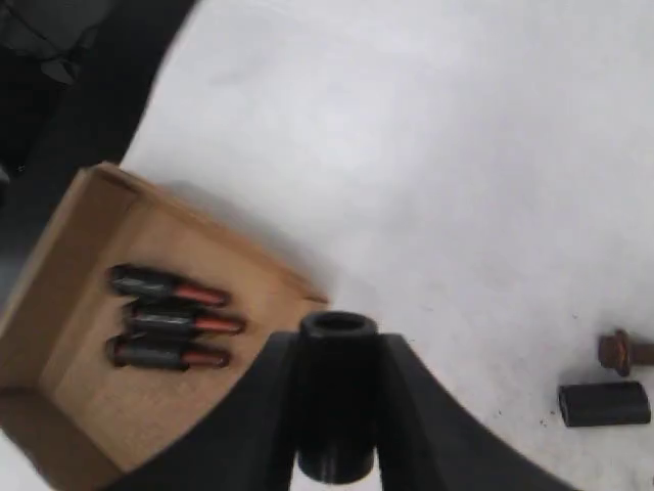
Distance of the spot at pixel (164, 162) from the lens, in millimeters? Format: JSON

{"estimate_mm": 371}

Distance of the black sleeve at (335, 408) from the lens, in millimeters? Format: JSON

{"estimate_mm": 102}

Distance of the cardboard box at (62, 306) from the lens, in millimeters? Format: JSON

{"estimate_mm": 343}

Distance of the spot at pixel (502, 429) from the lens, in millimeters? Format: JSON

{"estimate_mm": 271}

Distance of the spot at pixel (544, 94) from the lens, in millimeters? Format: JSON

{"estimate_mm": 309}

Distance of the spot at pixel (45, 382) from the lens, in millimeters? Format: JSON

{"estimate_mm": 346}

